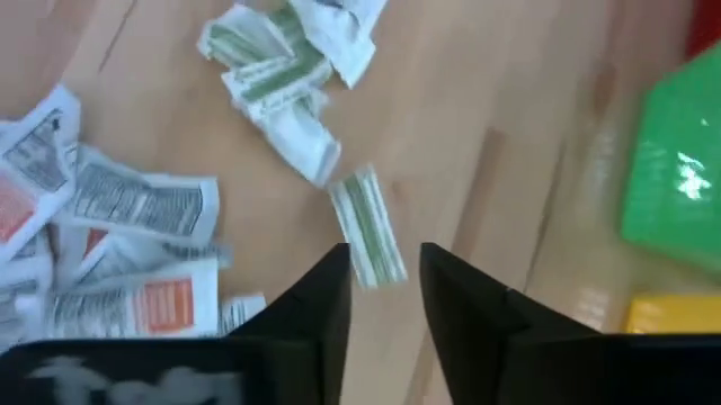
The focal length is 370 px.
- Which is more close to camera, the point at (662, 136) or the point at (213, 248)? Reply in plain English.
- The point at (213, 248) is closer to the camera.
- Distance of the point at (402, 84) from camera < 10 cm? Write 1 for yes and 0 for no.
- 0
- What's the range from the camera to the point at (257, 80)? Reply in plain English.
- It's 14.6 cm away.
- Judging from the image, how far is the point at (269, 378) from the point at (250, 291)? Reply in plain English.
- Close to 12.2 cm.
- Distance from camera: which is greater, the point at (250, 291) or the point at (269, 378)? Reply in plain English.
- It would be the point at (250, 291).
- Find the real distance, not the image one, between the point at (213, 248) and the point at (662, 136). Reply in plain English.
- My estimate is 21.8 cm.
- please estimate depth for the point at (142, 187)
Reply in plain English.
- Estimated at 13.8 cm.
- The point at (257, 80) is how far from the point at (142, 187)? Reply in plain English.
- It comes to 6.0 cm.
